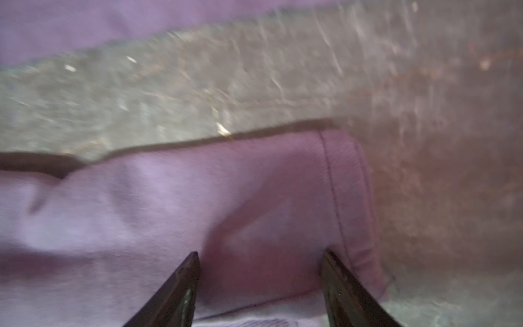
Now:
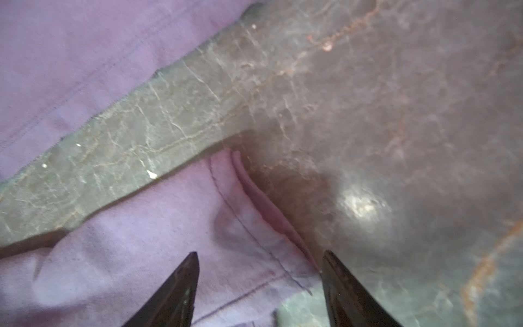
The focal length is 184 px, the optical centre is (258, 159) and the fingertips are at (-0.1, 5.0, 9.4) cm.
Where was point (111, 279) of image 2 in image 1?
[133, 236]
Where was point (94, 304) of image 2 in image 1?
[105, 261]
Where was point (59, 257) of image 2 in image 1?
[76, 193]
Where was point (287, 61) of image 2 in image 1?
[436, 62]
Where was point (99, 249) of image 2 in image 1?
[128, 197]
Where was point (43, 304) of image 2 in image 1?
[30, 246]
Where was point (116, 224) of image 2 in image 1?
[161, 172]
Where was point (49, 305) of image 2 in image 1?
[38, 248]
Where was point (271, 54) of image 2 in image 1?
[422, 46]
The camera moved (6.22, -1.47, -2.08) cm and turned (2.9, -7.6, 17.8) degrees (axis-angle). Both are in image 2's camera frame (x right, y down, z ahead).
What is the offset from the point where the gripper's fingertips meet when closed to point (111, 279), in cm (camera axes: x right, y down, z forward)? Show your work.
Match in image 1: (133, 236)
Lens distortion: small
Corrected for the turn = (133, 236) rotated by (-2.9, 7.6, -17.8) degrees = (192, 271)
Disparity in x = 192 - 111 = 81 px
Pixels from centre = 192 - 258 = -66 px
Depth = (focal length · move right - pixels from centre · move ahead) / disparity = (184 · 6.22 - (-66) · (-2.08)) / 81 = (1144.48 - 137.28) / 81 = 1007.2 / 81 = 12.4 cm
Right of the camera ≈ -10.0 cm
Down from the camera ≈ 7.7 cm
From the fingertips = (right, down, depth) - fingertips = (-10.0, 7.7, 12.4) - (-0.1, 5.0, 9.4) = (-9.9, 2.7, 3.0) cm
Is that point where the fingertips would close? no
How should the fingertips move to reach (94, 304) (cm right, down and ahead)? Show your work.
Match in image 1: (105, 261)
Lens distortion: small
Corrected for the turn = (105, 261) rotated by (-2.9, 7.6, -17.8) degrees = (174, 301)
Disparity in x = 174 - 94 = 80 px
Pixels from centre = 174 - 258 = -84 px
Depth = (focal length · move right - pixels from centre · move ahead) / disparity = (184 · 6.22 - (-84) · (-2.08)) / 80 = (1144.48 - 174.72) / 80 = 969.76 / 80 = 12.1 cm
Right of the camera ≈ -10.8 cm
Down from the camera ≈ 9.0 cm
From the fingertips = (right, down, depth) - fingertips = (-10.8, 9.0, 12.1) - (-0.1, 5.0, 9.4) = (-10.7, 4.0, 2.7) cm
Is that point where the fingertips would close? no
